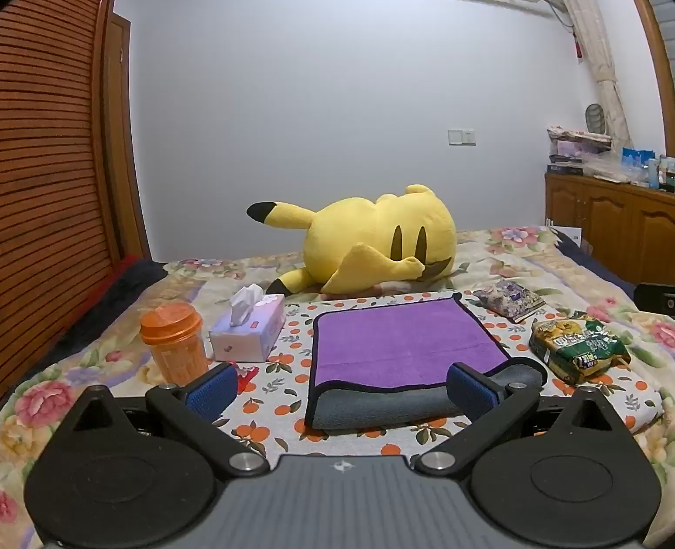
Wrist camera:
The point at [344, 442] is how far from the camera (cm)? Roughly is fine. 32 cm.
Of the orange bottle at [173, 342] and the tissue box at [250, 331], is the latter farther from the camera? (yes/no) yes
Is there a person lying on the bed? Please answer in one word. No
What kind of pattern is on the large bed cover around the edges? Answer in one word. Floral
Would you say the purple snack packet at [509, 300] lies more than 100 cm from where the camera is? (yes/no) no
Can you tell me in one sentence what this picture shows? A black and grey gripper faces a bed with a floral cover, where a yellow plush toy, a purple cloth, a tissue box, an orange-lidded cup and some snack bags are laid out.
